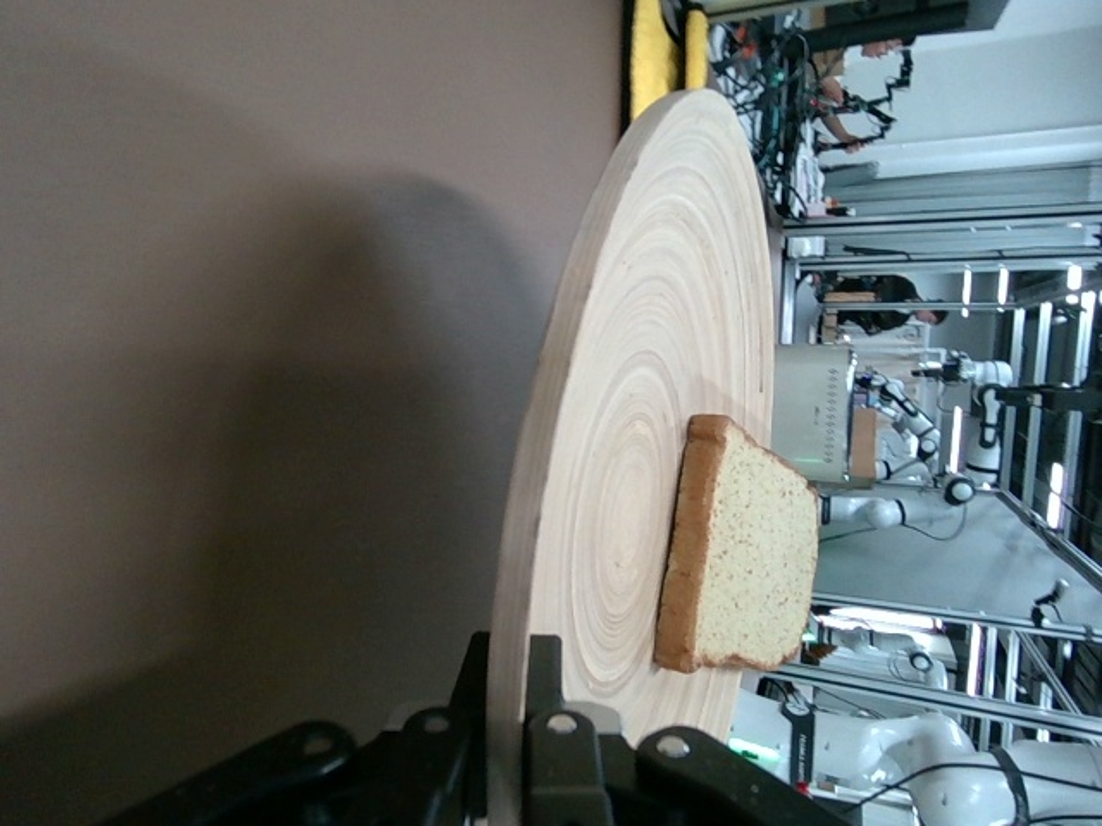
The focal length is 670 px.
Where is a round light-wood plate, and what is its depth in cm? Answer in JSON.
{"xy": [660, 334], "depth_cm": 23.9}
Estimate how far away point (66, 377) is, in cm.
14.2
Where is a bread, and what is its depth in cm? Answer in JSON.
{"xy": [744, 542], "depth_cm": 30.6}
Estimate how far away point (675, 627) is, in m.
0.266
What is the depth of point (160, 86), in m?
0.159
